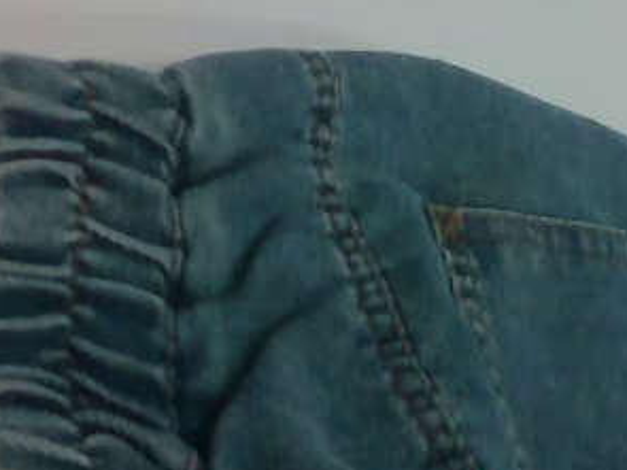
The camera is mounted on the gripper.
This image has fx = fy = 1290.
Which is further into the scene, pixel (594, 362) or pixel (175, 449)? The farther one is pixel (594, 362).
